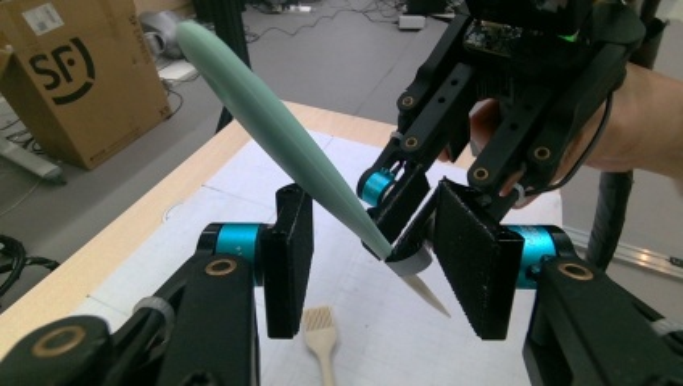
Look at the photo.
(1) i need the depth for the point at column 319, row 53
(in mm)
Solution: 2339
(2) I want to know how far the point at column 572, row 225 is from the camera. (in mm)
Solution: 1267
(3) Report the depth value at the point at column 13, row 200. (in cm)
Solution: 137.7
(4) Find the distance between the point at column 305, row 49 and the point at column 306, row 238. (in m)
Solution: 2.519
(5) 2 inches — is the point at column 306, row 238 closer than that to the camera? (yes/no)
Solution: no
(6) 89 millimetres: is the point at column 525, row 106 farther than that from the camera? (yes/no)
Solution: yes
